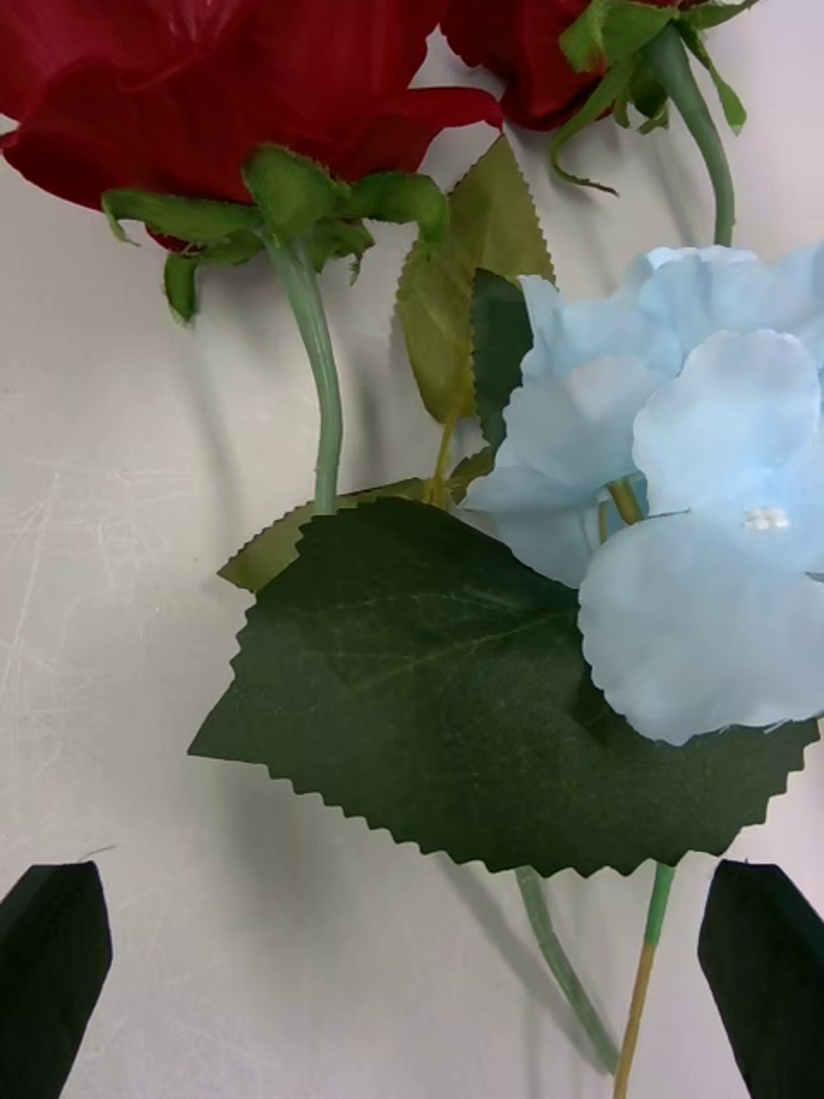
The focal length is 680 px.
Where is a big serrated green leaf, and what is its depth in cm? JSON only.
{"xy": [464, 689], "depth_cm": 10.7}
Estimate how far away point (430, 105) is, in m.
0.112
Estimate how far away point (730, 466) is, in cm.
10.3
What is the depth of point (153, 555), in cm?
16.0
